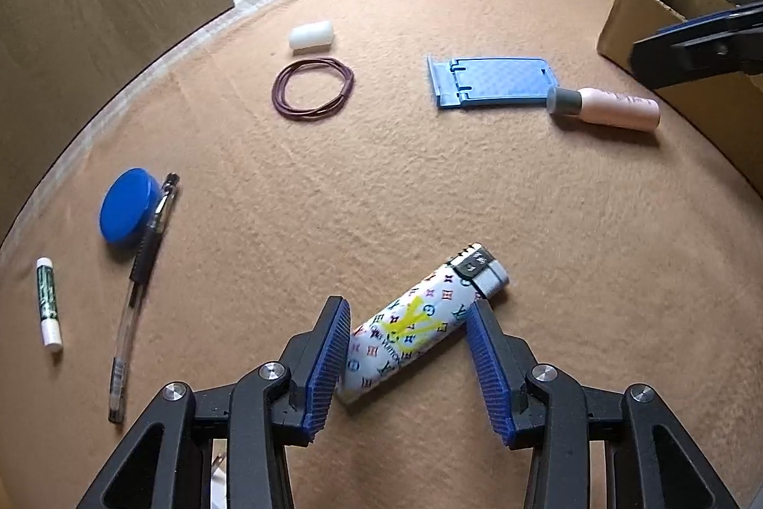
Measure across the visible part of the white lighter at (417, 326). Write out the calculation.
Actual size ≈ 2.3 cm
Endpoints: (396, 298), (432, 347)
Apparent size = √((432 − 396)² + (347 − 298)²) = 61 px
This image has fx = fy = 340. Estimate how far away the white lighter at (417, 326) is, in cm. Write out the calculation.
Depth = focal length × actual size ÷ apparent size = 340 × 2.3 ÷ 61 = 12.8 cm
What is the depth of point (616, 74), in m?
0.19
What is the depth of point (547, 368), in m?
0.08
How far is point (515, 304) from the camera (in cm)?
13.4
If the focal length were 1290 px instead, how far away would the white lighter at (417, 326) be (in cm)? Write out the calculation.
Depth = focal length × actual size ÷ apparent size = 1290 × 2.3 ÷ 61 = 48.6 cm
